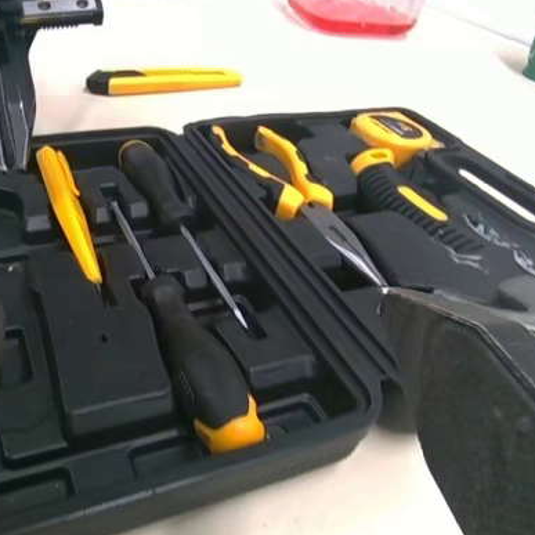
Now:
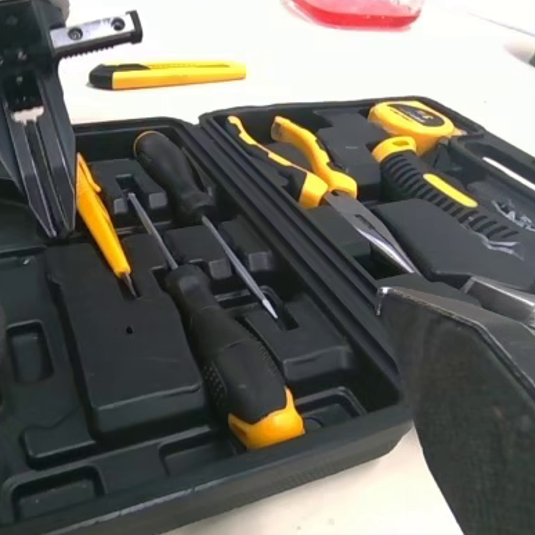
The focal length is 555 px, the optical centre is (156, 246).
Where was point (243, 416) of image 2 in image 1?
[208, 422]
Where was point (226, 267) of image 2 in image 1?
[201, 277]
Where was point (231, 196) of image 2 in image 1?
[210, 207]
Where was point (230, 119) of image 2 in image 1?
[213, 129]
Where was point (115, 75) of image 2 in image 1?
[111, 81]
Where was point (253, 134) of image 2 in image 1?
[235, 145]
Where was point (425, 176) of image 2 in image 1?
[399, 189]
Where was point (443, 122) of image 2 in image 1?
[421, 134]
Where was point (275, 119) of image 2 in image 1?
[258, 129]
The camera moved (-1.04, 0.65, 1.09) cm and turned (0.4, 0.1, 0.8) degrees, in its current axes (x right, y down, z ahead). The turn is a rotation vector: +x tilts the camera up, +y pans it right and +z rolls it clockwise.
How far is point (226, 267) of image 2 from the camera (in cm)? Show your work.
Same point in image 1: (201, 277)
Lens distortion: small
With the camera's turn undone = (201, 277) rotated by (-0.4, -0.1, -0.8) degrees = (200, 280)
Parallax in x = 200 − 226 = -26 px
Pixels from centre = 200 − 156 = 44 px
Depth = (focal length × move right − pixels from centre × move ahead) / parallax = (555 × (-1.04) − 44 × 1.09) / (-26) = (-577.2 − 47.96) / (-26) = -625.16 / (-26) = 24.0 cm
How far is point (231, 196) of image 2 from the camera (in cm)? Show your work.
Same point in image 1: (210, 207)
Lens distortion: small
With the camera's turn undone = (210, 207) rotated by (-0.4, -0.1, -0.8) degrees = (208, 210)
Parallax in x = 208 − 231 = -23 px
Pixels from centre = 208 − 156 = 52 px
Depth = (focal length × move right − pixels from centre × move ahead) / parallax = (555 × (-1.04) − 52 × 1.09) / (-23) = (-577.2 − 56.68) / (-23) = -633.88 / (-23) = 27.6 cm
